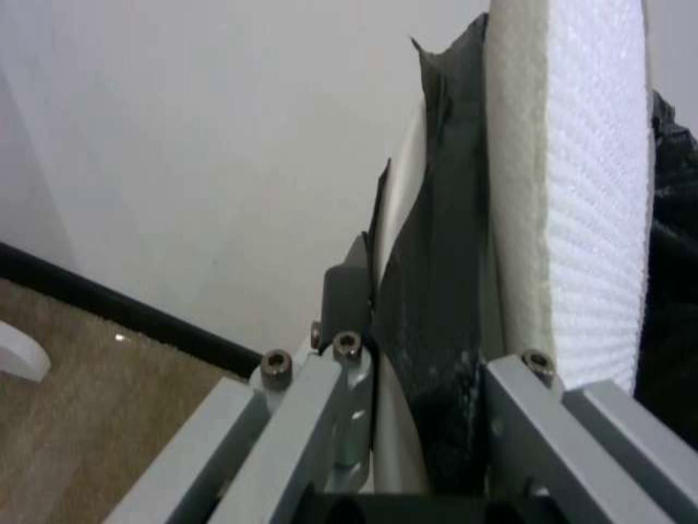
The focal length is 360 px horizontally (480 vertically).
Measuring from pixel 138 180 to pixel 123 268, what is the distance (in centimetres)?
14.4

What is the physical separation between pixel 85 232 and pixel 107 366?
165mm

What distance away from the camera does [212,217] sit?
513 mm

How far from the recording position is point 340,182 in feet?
1.558

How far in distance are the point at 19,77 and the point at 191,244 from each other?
0.242m

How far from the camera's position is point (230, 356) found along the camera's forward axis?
0.652m

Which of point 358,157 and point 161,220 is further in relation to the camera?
point 161,220

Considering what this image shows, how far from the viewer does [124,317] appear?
0.612m

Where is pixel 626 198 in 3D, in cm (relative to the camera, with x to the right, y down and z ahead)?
(10.2, -1.7, 13.1)

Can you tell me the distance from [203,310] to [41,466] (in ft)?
0.836

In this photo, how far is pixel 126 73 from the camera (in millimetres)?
421

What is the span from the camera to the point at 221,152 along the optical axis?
18.20 inches

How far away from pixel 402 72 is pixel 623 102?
30.8cm

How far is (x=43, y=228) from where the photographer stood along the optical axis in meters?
0.540

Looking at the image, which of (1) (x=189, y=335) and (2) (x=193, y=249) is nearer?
(2) (x=193, y=249)

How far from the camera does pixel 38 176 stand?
1.627ft

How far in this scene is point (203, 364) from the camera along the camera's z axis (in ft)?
2.128

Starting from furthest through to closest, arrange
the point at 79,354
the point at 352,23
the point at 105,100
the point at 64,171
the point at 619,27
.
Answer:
the point at 79,354 > the point at 64,171 > the point at 105,100 > the point at 352,23 > the point at 619,27

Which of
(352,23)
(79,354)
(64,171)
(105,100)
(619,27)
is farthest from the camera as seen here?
(79,354)

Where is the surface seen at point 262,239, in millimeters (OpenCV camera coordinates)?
(-127, -23, 528)

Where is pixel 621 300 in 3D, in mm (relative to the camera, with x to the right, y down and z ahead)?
(104, 11, 135)

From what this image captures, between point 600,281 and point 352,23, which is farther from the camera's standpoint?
point 352,23

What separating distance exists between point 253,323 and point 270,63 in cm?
33.6
